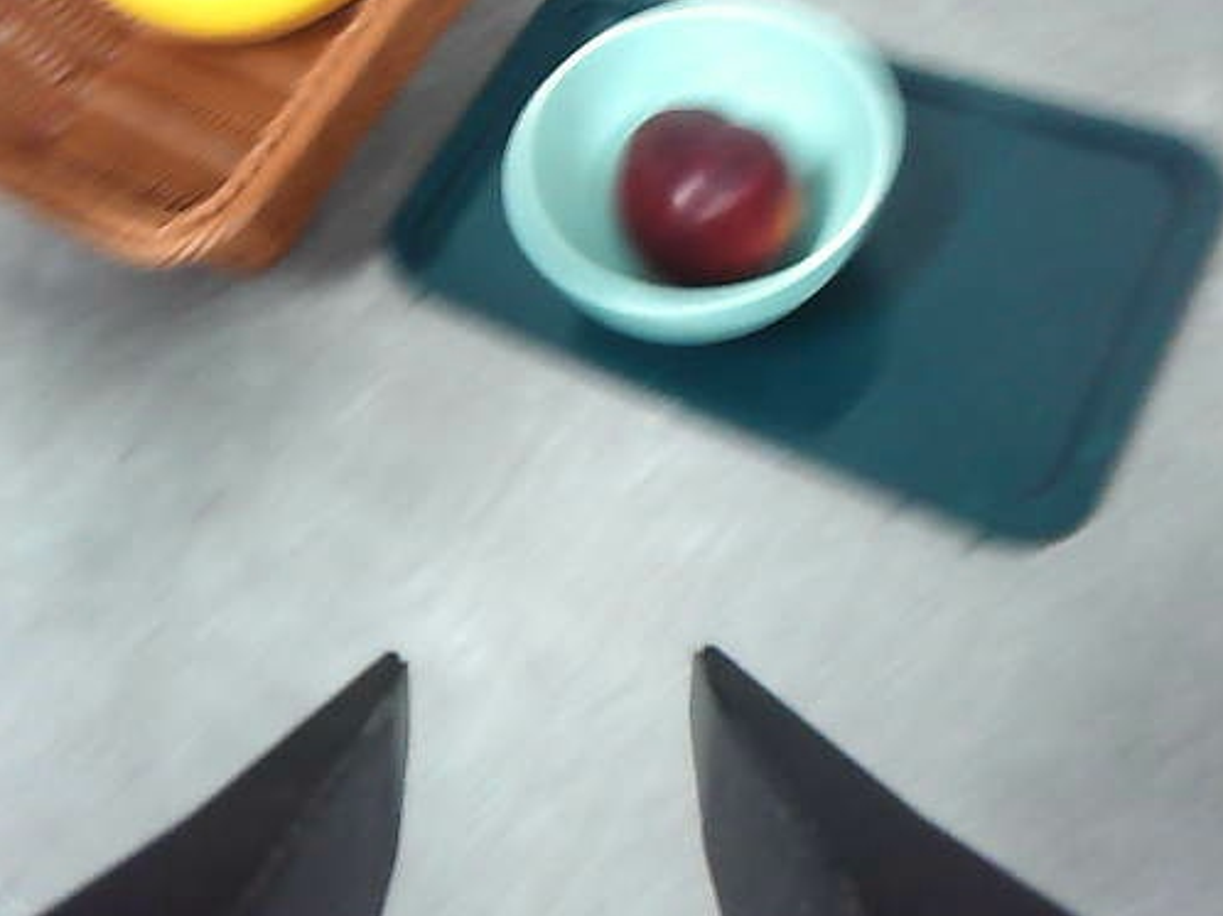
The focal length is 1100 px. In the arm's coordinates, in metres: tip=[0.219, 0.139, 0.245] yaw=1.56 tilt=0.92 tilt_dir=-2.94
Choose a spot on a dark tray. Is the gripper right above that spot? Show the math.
Dark tray: at (1015, 352)
Where the gripper would land: (750, 909)
Gap right in the picture ≈ 0.100 m
Gap up in the picture ≈ 0.163 m
Picture right, in the arm's axes = (cos(yaw), sin(yaw)) = (cos(1.56), sin(1.56)) = (0.011, 1.000)
Picture up, in the arm's axes = (-sin(yaw), cos(yaw)) = (-1.000, 0.011)
Move = gap right × picture right + gap up × picture up = 0.100 × (0.011, 1.000) + 0.163 × (-1.000, 0.011) = (-0.162, 0.102) m
New position = tip + move = (0.219, 0.139) + (-0.162, 0.102) = (0.057, 0.241) m
Distance to move = √((-0.162)² + 0.102²) = 0.191 m
Lined up (within 0.02 m)? 0.191 ≥ 0.02, so no
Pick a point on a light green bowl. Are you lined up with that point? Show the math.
Light green bowl: at (578, 155)
Where the gripper would land: (750, 909)
Gap right in the picture ≈ -0.035 m
Gap up in the picture ≈ 0.241 m
Picture right, in the arm's axes = (cos(yaw), sin(yaw)) = (cos(1.56), sin(1.56)) = (0.011, 1.000)
Picture up, in the arm's axes = (-sin(yaw), cos(yaw)) = (-1.000, 0.011)
Move = gap right × picture right + gap up × picture up = -0.035 × (0.011, 1.000) + 0.241 × (-1.000, 0.011) = (-0.241, -0.032) m
New position = tip + move = (0.219, 0.139) + (-0.241, -0.032) = (-0.022, 0.107) m
Distance to move = √((-0.241)² + (-0.032)²) = 0.243 m
Lined up (within 0.02 m)? 0.243 ≥ 0.02, so no
